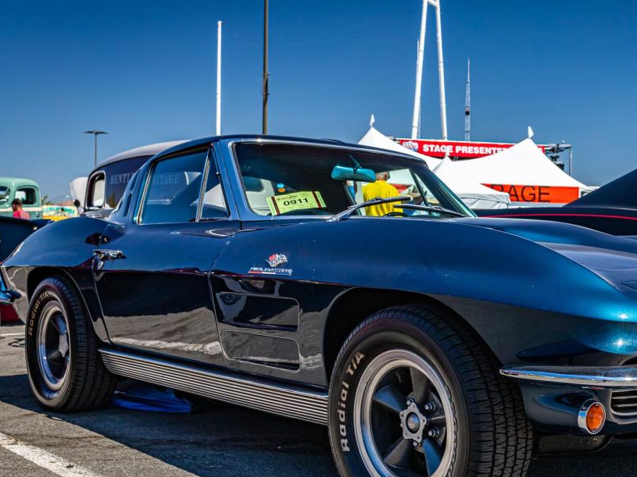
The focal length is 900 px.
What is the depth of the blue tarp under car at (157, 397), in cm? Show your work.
Opposite edges: (114, 395), (193, 404)
Physical size ≈ 38.6 cm
Size in pixels = √((193 − 114)² + (404 − 395)²) = 80 px
Distance from the camera = focal length × physical size / size in pixels = 900 × 38.6 / 80 = 434.2 cm
